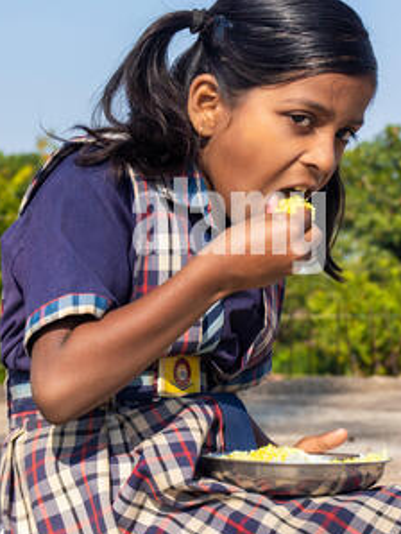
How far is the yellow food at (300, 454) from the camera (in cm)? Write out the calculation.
Edge pixels: (222, 455), (389, 459)
Actual size ≈ 33.4 cm
Apparent size = √((389 - 222)² + (459 - 455)²) = 167 px
Focal length ≈ 1080 px
Distance from the camera = focal length × actual size / apparent size = 1080 × 33.4 / 167 = 216.0 cm
